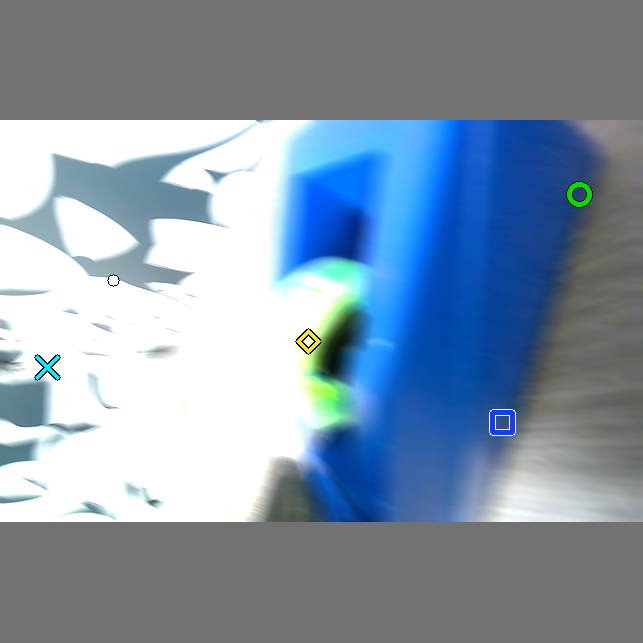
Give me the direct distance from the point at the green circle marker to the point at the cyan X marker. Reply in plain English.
Close to 1039 mm.
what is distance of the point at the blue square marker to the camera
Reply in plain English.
The point at the blue square marker sits about 87 mm away.
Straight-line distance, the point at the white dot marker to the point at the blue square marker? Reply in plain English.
Just about 540 mm.
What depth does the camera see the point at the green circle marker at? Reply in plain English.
Around 76 mm.
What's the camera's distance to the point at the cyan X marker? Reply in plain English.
665 mm.
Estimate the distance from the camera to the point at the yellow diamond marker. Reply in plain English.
Close to 62 mm.
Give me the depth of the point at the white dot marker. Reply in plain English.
I'd say 418 mm.
